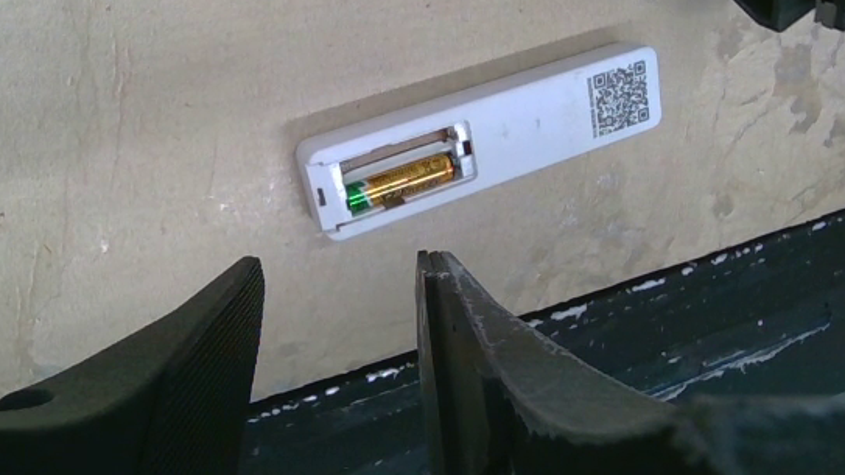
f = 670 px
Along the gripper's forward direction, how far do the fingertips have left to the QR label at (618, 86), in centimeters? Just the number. 11.4
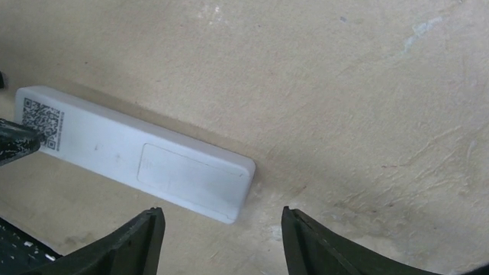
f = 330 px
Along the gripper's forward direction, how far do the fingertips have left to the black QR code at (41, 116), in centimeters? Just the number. 6.6
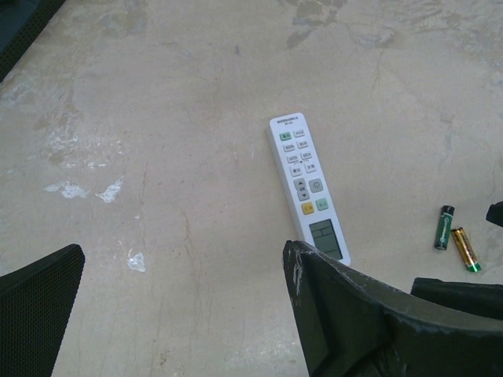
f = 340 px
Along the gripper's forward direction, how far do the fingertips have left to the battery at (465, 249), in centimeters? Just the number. 9.0
